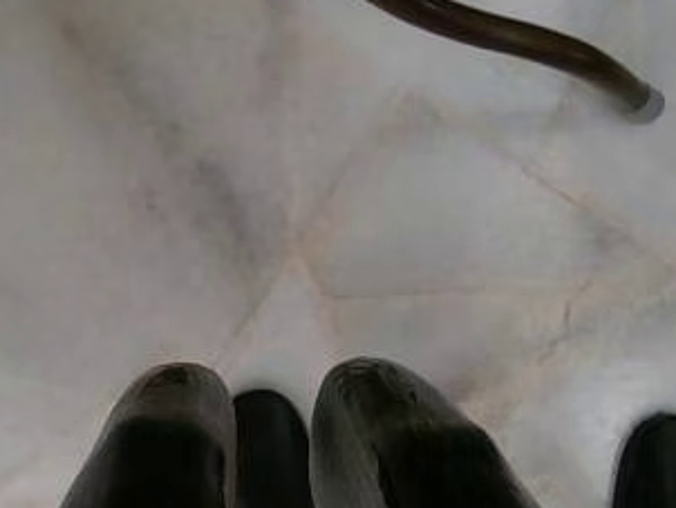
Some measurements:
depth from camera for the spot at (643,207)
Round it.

71 centimetres

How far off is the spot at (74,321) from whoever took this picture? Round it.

65 centimetres

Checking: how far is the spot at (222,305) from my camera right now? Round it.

66 centimetres

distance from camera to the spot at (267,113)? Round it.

68 centimetres

